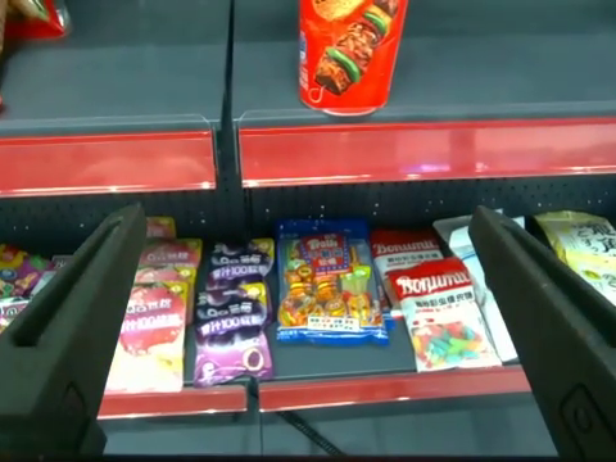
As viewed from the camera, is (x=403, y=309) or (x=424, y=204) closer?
(x=403, y=309)

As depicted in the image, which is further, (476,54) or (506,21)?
(506,21)

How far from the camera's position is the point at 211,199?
0.714 metres

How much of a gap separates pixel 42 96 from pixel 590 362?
361 mm

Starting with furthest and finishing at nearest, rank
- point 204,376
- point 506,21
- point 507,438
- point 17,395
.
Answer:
point 507,438, point 204,376, point 506,21, point 17,395

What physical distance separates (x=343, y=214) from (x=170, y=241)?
310mm

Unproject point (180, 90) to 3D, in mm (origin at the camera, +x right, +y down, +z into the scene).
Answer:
(-97, -107, 320)

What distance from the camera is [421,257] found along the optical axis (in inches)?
28.30

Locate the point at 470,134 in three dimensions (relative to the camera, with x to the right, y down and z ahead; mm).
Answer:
(110, -66, 299)

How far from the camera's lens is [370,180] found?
302 mm

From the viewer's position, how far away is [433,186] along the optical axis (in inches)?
29.66

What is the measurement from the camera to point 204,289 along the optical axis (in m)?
0.671

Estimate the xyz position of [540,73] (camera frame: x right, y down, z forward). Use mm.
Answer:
(184, -124, 352)

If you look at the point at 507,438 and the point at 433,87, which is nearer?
the point at 433,87

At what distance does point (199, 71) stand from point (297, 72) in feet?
0.262

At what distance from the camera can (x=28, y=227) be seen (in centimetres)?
71.7

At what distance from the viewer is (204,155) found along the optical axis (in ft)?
0.934

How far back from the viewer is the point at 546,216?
2.706 feet

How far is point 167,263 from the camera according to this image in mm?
684

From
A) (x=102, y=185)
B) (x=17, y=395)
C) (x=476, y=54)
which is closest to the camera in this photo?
(x=17, y=395)

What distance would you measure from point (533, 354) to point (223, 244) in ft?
2.179

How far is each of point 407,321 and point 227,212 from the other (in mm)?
344

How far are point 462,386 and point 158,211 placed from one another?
0.554 meters
